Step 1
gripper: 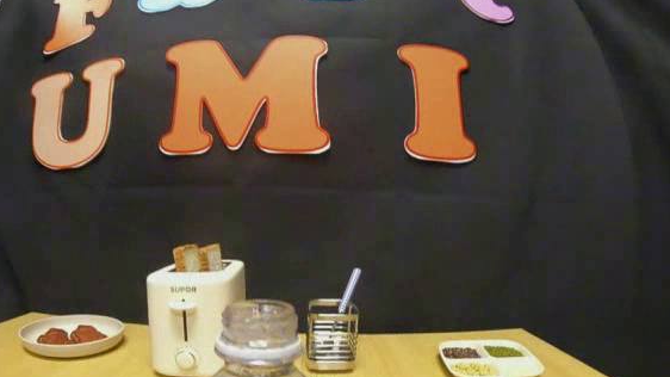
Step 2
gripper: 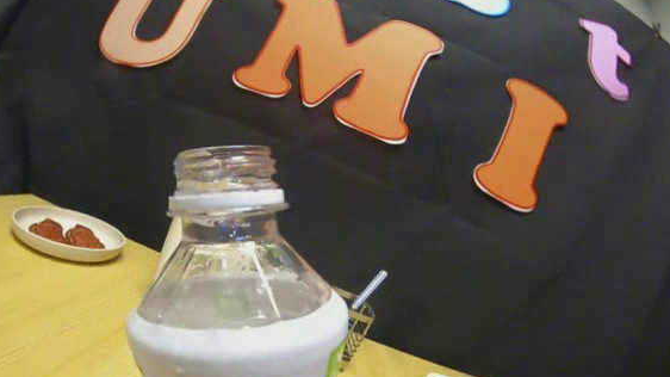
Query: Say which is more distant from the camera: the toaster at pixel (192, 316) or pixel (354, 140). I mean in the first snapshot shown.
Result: pixel (354, 140)
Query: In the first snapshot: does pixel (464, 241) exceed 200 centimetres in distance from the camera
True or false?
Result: False.
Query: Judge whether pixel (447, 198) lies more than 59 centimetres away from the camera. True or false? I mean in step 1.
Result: True.
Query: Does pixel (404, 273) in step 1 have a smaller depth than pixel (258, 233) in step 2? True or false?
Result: False.
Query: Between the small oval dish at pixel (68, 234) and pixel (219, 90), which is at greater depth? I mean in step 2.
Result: pixel (219, 90)
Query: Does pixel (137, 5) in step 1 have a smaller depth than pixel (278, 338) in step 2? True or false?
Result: False.
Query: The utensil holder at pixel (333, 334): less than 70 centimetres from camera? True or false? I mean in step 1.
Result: True.
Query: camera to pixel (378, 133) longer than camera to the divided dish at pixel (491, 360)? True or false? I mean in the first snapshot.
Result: True.
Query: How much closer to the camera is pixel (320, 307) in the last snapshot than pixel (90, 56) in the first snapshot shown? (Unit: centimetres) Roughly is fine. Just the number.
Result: 74
